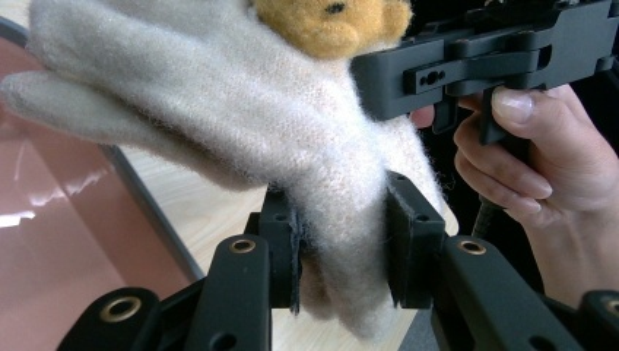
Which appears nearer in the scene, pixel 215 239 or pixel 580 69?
pixel 580 69

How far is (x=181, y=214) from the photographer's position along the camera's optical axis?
0.911ft

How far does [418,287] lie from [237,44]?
0.294ft

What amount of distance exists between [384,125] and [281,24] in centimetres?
5.2

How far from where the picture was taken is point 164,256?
18.1cm

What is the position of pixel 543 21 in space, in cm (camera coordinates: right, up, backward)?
(9.4, 6.2, -12.6)

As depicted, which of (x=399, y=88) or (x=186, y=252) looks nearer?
(x=399, y=88)

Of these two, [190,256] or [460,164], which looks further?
[460,164]

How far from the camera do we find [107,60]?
0.274ft

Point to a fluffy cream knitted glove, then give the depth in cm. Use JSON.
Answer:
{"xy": [241, 110], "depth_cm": 9.9}

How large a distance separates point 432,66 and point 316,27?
0.045 meters

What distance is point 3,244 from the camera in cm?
19.4

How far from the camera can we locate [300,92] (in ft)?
0.342

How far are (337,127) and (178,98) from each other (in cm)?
4.9

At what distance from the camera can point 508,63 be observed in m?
0.118

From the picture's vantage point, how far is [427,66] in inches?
4.59

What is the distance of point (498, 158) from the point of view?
17.6 centimetres

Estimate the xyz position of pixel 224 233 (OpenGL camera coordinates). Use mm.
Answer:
(-80, -53, -295)
